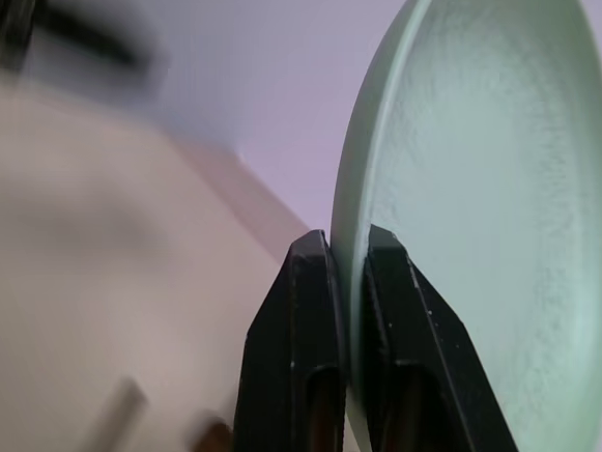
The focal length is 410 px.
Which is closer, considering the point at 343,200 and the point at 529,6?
the point at 343,200

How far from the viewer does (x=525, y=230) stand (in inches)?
7.00

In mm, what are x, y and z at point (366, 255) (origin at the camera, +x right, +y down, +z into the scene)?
(12, 5, 75)

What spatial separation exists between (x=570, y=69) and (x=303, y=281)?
0.555ft

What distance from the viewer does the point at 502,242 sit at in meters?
0.168

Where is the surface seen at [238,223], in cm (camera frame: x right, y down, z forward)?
(-9.1, -0.4, 60.0)

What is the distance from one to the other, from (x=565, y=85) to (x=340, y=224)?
15.4 cm

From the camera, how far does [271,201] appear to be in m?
0.796

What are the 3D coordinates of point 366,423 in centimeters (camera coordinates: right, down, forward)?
(1.1, 3.4, 7.2)

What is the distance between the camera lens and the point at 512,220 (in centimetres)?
17.1

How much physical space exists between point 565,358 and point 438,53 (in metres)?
0.155

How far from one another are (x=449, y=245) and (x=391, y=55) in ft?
0.263

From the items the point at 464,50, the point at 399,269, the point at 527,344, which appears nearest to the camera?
the point at 399,269

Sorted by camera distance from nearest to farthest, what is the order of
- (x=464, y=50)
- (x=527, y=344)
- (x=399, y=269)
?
1. (x=399, y=269)
2. (x=464, y=50)
3. (x=527, y=344)

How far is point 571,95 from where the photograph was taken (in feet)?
0.581

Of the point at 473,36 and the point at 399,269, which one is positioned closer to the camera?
the point at 399,269

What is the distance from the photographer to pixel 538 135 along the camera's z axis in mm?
175

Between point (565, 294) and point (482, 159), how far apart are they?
8.9 cm

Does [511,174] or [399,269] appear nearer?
[399,269]

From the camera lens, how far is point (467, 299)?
152mm

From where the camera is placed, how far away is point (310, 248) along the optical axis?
0.079 meters

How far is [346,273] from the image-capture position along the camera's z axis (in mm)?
74

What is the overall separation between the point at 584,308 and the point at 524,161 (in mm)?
79
